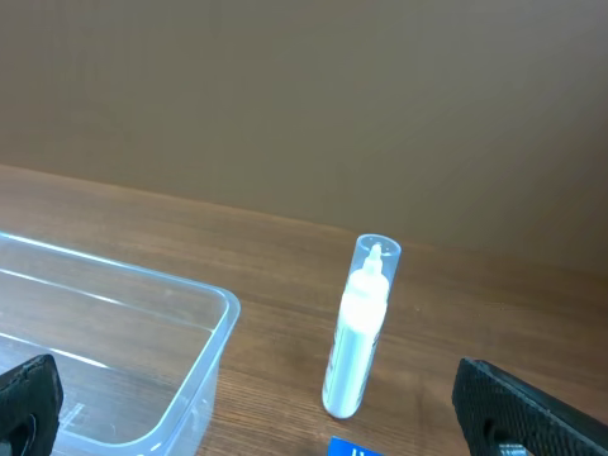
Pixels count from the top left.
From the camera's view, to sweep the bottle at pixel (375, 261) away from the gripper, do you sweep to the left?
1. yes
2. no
2
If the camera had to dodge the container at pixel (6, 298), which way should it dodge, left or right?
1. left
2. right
2
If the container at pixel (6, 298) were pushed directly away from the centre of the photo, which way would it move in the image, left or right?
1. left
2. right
1
